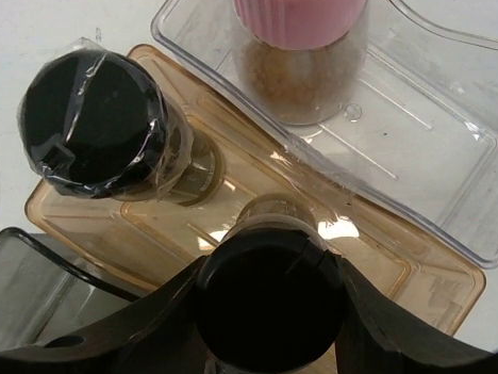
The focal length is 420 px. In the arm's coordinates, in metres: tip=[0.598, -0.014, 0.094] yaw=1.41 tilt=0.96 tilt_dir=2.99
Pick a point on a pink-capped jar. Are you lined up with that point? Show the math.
Pink-capped jar: at (297, 3)
Spot straight below the gripper: (274, 268)
Error right in the picture ≈ 0.008 m
Error up in the picture ≈ 0.074 m
Picture right, in the arm's axes = (cos(yaw), sin(yaw)) = (cos(1.41), sin(1.41)) = (0.160, 0.987)
Picture up, in the arm's axes = (-sin(yaw), cos(yaw)) = (-0.987, 0.160)
Move = error right × picture right + error up × picture up = 0.008 × (0.160, 0.987) + 0.074 × (-0.987, 0.160) = (-0.072, 0.020) m
New position = tip + move = (0.598, -0.014) + (-0.072, 0.020) = (0.526, 0.006) m
Distance to move = √((-0.072)² + 0.020²) = 0.075 m
Lined up (within 0.02 m)? 0.075 ≥ 0.02, so no
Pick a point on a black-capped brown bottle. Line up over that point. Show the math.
Black-capped brown bottle: at (271, 316)
Spot straight below the gripper: (274, 268)
Error right in the picture ≈ 0.002 m
Error up in the picture ≈ -0.012 m
Picture right, in the arm's axes = (cos(yaw), sin(yaw)) = (cos(1.41), sin(1.41)) = (0.160, 0.987)
Picture up, in the arm's axes = (-sin(yaw), cos(yaw)) = (-0.987, 0.160)
Move = error right × picture right + error up × picture up = 0.002 × (0.160, 0.987) + (-0.012) × (-0.987, 0.160) = (0.012, 0.000) m
New position = tip + move = (0.598, -0.014) + (0.012, 0.000) = (0.610, -0.014) m
Distance to move = √(0.012² + 0.000²) = 0.012 m
Lined up already (within 0.02 m)? 0.012 < 0.02, so yes
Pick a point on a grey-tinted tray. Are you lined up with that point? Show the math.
Grey-tinted tray: at (15, 280)
Spot straight below the gripper: (274, 268)
Error right in the picture ≈ -0.110 m
Error up in the picture ≈ -0.008 m
Picture right, in the arm's axes = (cos(yaw), sin(yaw)) = (cos(1.41), sin(1.41)) = (0.160, 0.987)
Picture up, in the arm's axes = (-sin(yaw), cos(yaw)) = (-0.987, 0.160)
Move = error right × picture right + error up × picture up = -0.110 × (0.160, 0.987) + (-0.008) × (-0.987, 0.160) = (-0.010, -0.110) m
New position = tip + move = (0.598, -0.014) + (-0.010, -0.110) = (0.588, -0.124) m
Distance to move = √((-0.010)² + (-0.110)²) = 0.110 m
Lined up (within 0.02 m)? 0.110 ≥ 0.02, so no
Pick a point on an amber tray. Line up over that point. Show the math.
Amber tray: at (425, 280)
Spot straight below the gripper: (274, 268)
Error right in the picture ≈ 0.069 m
Error up in the picture ≈ -0.007 m
Picture right, in the arm's axes = (cos(yaw), sin(yaw)) = (cos(1.41), sin(1.41)) = (0.160, 0.987)
Picture up, in the arm's axes = (-sin(yaw), cos(yaw)) = (-0.987, 0.160)
Move = error right × picture right + error up × picture up = 0.069 × (0.160, 0.987) + (-0.007) × (-0.987, 0.160) = (0.018, 0.067) m
New position = tip + move = (0.598, -0.014) + (0.018, 0.067) = (0.616, 0.053) m
Distance to move = √(0.018² + 0.067²) = 0.069 m
Lined up already (within 0.02 m)? 0.069 ≥ 0.02, so no
